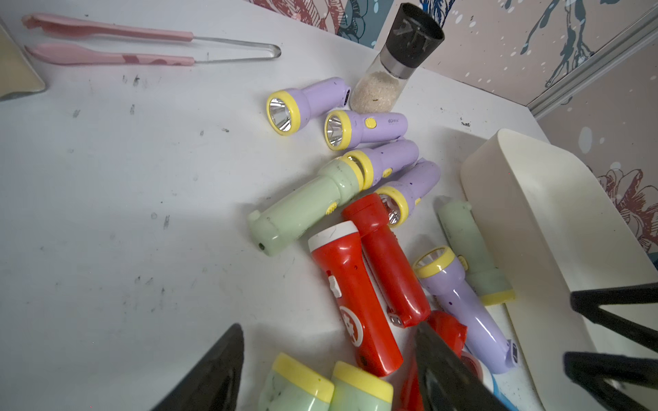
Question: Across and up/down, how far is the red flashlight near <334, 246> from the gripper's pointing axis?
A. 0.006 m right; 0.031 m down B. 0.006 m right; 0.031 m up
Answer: A

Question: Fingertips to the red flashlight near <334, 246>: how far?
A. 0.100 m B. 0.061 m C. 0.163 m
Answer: A

